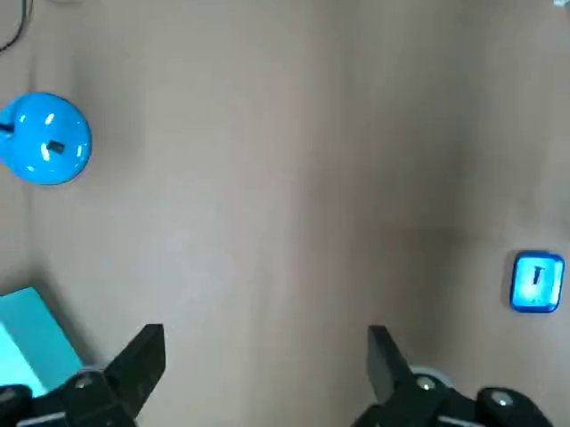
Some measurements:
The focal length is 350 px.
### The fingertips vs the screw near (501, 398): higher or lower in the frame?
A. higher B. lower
A

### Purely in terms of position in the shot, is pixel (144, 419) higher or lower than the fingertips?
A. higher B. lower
B

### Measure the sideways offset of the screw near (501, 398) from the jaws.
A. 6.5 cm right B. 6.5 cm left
A

